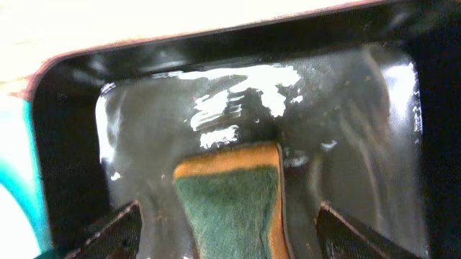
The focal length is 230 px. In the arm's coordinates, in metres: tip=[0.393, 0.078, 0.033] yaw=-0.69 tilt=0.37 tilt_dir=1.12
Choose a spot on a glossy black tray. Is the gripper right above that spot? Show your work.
Glossy black tray: pixel (72, 108)
Spot straight below the gripper: (234, 187)
Offset right in the image: about -0.085 m
Offset up in the image: about 0.044 m
Image right, in the arm's axes = (cos(yaw), sin(yaw)) = (cos(-0.69), sin(-0.69)) = (0.771, -0.637)
Image up, in the arm's axes = (-sin(yaw), cos(yaw)) = (0.637, 0.771)
Move = offset right * image right + offset up * image up = -0.085 * (0.771, -0.637) + 0.044 * (0.637, 0.771) = (-0.038, 0.088) m
New position = tip + move = (0.393, 0.078) + (-0.038, 0.088) = (0.355, 0.166) m
Length of the move = sqrt((-0.038)^2 + 0.088^2) = 0.096 m
Lined up (within 0.02 m)? 0.096 >= 0.02, so no
